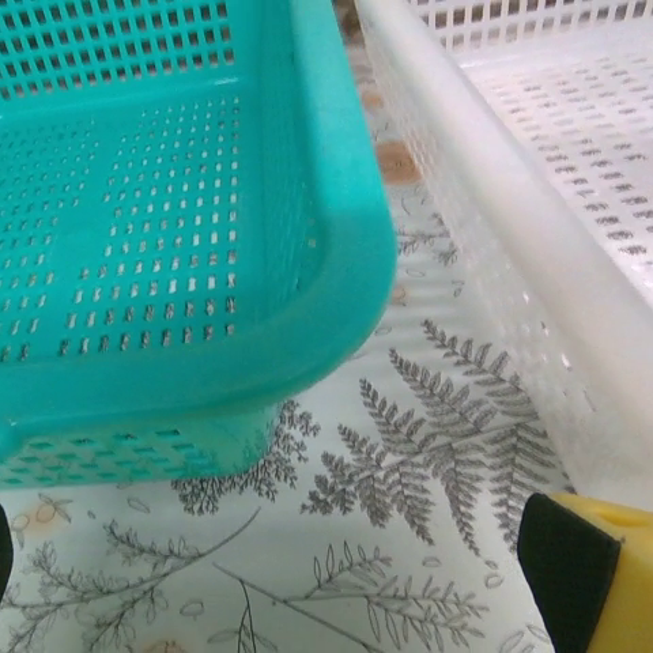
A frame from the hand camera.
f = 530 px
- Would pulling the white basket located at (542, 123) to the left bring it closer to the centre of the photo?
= yes
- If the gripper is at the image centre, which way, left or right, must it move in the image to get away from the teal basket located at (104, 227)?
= right
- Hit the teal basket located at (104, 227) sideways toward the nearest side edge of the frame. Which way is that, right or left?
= left
